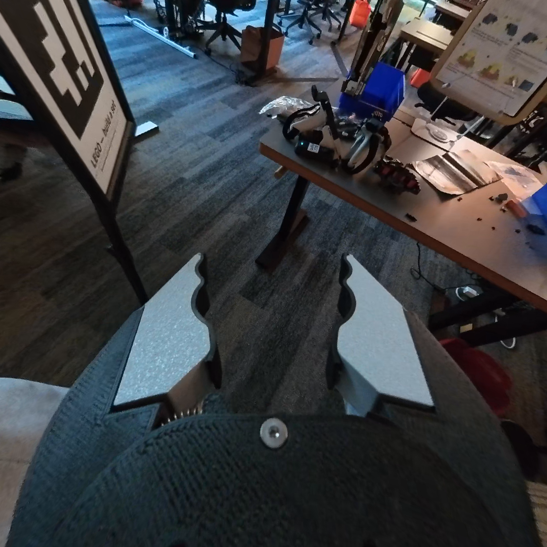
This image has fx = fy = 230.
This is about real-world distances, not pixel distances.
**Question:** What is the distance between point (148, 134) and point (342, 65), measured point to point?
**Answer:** 316 cm

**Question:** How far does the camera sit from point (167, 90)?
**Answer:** 203 cm

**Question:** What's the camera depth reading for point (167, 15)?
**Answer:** 248 cm

